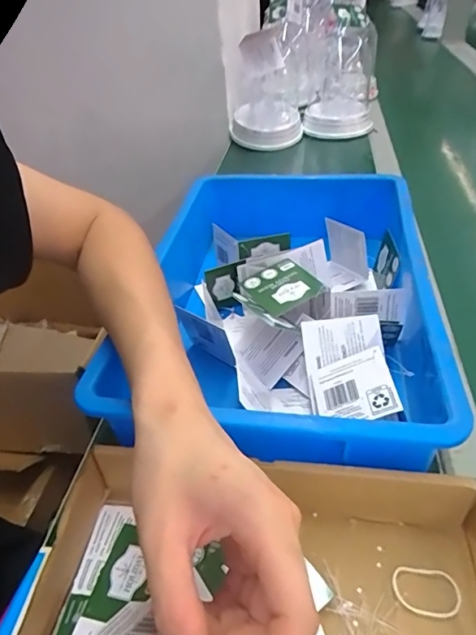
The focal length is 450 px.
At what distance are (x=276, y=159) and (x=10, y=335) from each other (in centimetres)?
79.6

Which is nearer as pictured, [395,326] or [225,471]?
[225,471]

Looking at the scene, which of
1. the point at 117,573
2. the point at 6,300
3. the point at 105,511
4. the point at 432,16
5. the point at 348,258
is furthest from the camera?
the point at 432,16

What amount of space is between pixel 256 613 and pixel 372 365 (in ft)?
0.723

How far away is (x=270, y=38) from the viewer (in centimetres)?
82.8

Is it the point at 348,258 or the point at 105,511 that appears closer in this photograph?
the point at 105,511

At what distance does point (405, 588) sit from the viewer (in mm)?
291

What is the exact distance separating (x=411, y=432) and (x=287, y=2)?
1.145 meters

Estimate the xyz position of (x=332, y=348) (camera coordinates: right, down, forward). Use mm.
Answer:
(85, 28, 408)

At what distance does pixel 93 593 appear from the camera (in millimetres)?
303

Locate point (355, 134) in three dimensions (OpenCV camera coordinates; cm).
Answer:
(24.9, -38.8, 96.1)

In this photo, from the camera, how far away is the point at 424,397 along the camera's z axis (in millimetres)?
369

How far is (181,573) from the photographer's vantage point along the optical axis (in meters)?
0.200

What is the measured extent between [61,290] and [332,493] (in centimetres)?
119.7

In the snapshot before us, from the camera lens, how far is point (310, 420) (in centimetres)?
29.8

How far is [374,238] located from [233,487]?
1.627 feet

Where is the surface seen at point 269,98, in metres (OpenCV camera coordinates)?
(0.065, -0.457, 0.948)

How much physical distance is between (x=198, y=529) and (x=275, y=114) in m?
0.911

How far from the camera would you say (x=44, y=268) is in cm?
132.8

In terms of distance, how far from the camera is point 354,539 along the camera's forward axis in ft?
1.048

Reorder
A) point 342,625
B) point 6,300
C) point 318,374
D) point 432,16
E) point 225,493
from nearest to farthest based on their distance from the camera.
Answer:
point 225,493
point 342,625
point 318,374
point 6,300
point 432,16

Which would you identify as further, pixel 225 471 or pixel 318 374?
pixel 318 374

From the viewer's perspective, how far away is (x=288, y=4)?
1113 mm
